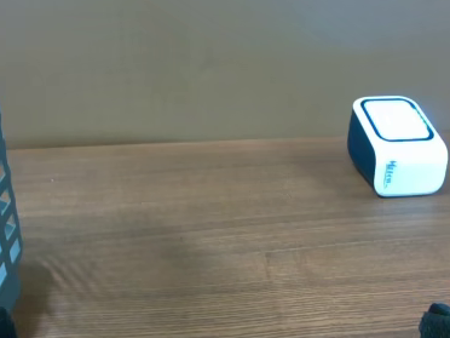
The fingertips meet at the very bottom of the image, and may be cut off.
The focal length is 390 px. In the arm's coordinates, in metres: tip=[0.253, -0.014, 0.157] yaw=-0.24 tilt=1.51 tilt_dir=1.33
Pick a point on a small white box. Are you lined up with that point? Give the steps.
Small white box: at (397, 150)
Going straight down, the gripper lands: below the image
Offset right in the image ≈ 0.199 m
Offset up in the image ≈ 0.346 m
Image right, in the arm's axes = (cos(yaw), sin(yaw)) = (cos(-0.24), sin(-0.24)) = (0.971, -0.238)
Image up, in the arm's axes = (-sin(yaw), cos(yaw)) = (0.238, 0.971)
Move = offset right · image right + offset up · image up = 0.199 · (0.971, -0.238) + 0.346 · (0.238, 0.971) = (0.276, 0.289) m
Target = tip + move = (0.253, -0.014) + (0.276, 0.289) = (0.529, 0.275) m
Distance to move = √(0.276² + 0.289²) = 0.400 m
Lined up (within 0.02 m)? 0.400 ≥ 0.02, so no
